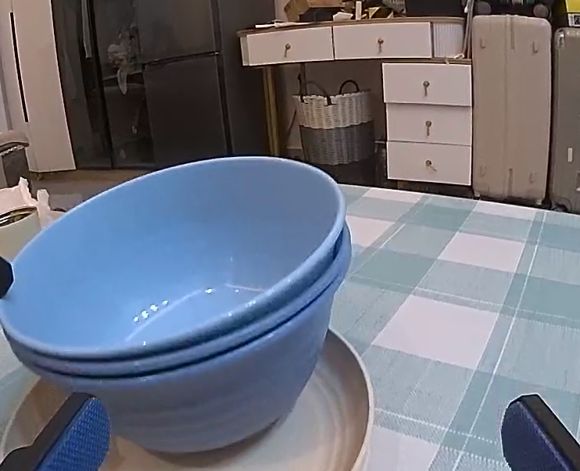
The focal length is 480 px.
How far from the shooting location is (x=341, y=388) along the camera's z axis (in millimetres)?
220

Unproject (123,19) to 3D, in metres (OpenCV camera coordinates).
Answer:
(-0.906, -1.177, 2.305)

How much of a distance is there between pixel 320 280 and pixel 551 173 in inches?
62.78

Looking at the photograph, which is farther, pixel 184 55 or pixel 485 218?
pixel 184 55

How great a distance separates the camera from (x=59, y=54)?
2.635 meters

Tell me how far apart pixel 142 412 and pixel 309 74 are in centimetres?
202.3

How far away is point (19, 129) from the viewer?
287.7cm

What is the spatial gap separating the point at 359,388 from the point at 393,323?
0.118m

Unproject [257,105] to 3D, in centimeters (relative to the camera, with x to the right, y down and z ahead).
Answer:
(-14.8, -58.8, 211.8)

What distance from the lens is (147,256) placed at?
0.268 meters

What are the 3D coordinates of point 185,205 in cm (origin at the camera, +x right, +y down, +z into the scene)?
(-6.0, -1.7, 27.2)

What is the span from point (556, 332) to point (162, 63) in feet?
7.098

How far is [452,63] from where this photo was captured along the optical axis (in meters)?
1.509

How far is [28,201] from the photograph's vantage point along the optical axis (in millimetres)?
713

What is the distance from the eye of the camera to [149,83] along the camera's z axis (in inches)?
86.97

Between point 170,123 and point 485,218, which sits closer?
point 485,218

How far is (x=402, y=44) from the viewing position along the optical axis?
5.125 ft

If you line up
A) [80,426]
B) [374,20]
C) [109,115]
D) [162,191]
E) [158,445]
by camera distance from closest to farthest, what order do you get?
[80,426] < [158,445] < [162,191] < [374,20] < [109,115]

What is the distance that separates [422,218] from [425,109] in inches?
49.86

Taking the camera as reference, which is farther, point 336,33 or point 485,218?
point 336,33

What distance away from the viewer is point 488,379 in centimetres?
25.0

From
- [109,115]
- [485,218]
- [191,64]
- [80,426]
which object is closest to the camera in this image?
[80,426]
